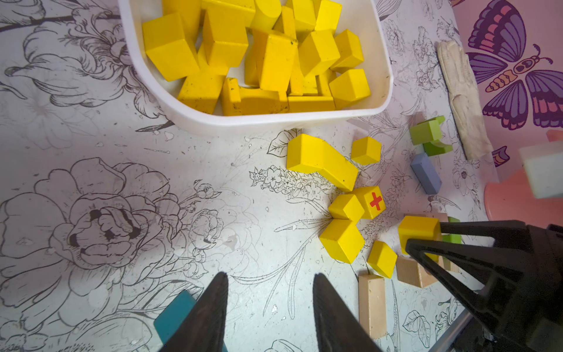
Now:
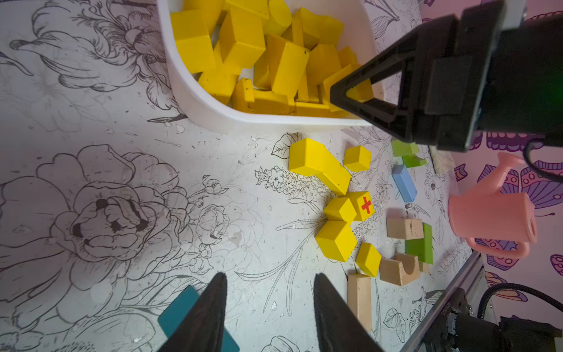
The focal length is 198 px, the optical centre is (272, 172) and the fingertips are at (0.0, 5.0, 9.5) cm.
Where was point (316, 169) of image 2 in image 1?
[314, 166]
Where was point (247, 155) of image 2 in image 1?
[241, 156]
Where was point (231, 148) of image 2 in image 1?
[223, 151]
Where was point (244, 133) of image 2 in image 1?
[236, 134]
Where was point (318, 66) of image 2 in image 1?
[314, 55]
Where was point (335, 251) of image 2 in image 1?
[339, 252]
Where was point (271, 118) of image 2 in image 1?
[258, 119]
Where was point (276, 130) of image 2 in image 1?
[270, 129]
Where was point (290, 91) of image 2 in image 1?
[280, 86]
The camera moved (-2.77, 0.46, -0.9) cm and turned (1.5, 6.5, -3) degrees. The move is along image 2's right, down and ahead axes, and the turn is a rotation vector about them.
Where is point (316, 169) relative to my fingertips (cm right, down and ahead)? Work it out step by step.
Match in image 1: (314, 166)
Lens distortion: small
Corrected for the turn = (314, 166) rotated by (-1.5, -6.5, 3) degrees = (291, 173)
Disparity in x = 291 - 316 = -25 px
Pixels from centre = 291 - 272 = 19 px
Depth = (focal length * move right - pixels from centre * move ahead) / disparity = (198 * (-2.77) - 19 * (-0.9)) / (-25) = (-548.46 - (-17.1)) / (-25) = -531.36 / (-25) = 21.3 cm
Right of the camera = (x - centre x) * depth / focal length = (316 - 272) * 21.3 / 198 = 4.7 cm
Down from the camera = (y - centre y) * depth / focal length = (169 - 172) * 21.3 / 198 = -0.3 cm
Offset = (right, down, depth) - fingertips = (4.7, -0.3, 21.3) - (0.0, 5.0, 9.5) = (4.7, -5.3, 11.8) cm
Would closing now pinch that exact spot? no
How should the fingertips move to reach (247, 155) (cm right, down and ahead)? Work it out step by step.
Match in image 1: (241, 156)
Lens distortion: small
Corrected for the turn = (241, 156) rotated by (-1.5, -6.5, 3) degrees = (218, 159)
Disparity in x = 218 - 247 = -29 px
Pixels from centre = 218 - 272 = -54 px
Depth = (focal length * move right - pixels from centre * move ahead) / disparity = (198 * (-2.77) - (-54) * (-0.9)) / (-29) = (-548.46 - 48.6) / (-29) = -597.06 / (-29) = 20.6 cm
Right of the camera = (x - centre x) * depth / focal length = (247 - 272) * 20.6 / 198 = -2.6 cm
Down from the camera = (y - centre y) * depth / focal length = (155 - 172) * 20.6 / 198 = -1.8 cm
Offset = (right, down, depth) - fingertips = (-2.6, -1.8, 20.6) - (0.0, 5.0, 9.5) = (-2.6, -6.8, 11.1) cm
Would closing now pinch that exact spot? no
